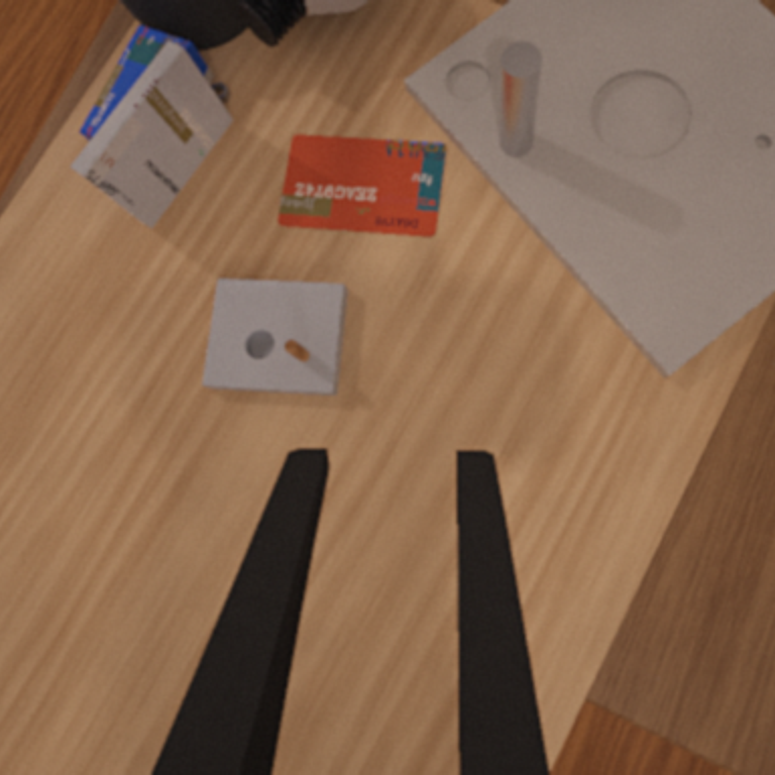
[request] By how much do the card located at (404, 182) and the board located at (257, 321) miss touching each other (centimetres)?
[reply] 3.2
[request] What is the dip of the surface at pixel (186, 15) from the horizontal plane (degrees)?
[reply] 87
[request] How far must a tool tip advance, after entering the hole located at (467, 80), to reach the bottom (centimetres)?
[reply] 0.4
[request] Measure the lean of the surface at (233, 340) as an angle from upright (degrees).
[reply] 90
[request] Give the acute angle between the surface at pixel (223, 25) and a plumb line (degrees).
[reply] 6
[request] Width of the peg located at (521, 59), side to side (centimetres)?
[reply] 1.7
